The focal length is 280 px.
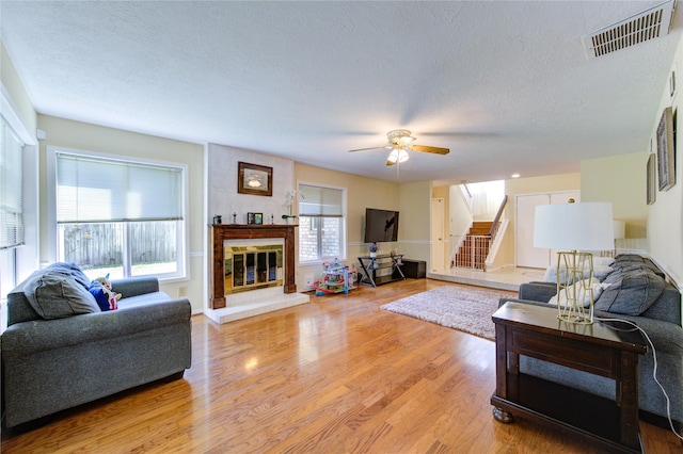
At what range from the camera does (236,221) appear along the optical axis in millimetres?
4281

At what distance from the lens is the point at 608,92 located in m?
2.39

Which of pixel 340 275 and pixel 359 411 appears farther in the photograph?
pixel 340 275

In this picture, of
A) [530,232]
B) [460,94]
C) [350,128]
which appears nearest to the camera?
[460,94]

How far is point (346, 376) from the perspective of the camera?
7.86 feet

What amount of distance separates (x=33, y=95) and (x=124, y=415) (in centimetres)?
282

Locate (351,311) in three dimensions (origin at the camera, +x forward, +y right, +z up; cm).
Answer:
(420, 15, -126)

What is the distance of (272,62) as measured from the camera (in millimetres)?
1999

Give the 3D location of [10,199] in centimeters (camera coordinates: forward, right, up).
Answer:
(235, -275, 23)

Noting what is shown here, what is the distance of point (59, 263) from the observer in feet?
8.41

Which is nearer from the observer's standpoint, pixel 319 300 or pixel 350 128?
pixel 350 128

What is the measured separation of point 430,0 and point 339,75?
2.78 ft

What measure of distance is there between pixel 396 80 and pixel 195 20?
1401mm

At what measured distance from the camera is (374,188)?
678 centimetres

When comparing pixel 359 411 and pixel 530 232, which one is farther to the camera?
pixel 530 232

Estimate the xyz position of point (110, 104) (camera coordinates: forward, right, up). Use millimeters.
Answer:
(2717, -2217, 1173)

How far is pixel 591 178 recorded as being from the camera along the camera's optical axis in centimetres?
459

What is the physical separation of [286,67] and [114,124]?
250 centimetres

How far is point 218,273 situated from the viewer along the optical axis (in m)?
4.00

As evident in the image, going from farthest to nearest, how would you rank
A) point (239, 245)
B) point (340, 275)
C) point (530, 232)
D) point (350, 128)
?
point (530, 232)
point (340, 275)
point (239, 245)
point (350, 128)

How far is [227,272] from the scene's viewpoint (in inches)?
162

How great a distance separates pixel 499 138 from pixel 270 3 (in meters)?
3.18

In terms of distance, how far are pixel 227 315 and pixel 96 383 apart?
5.79ft
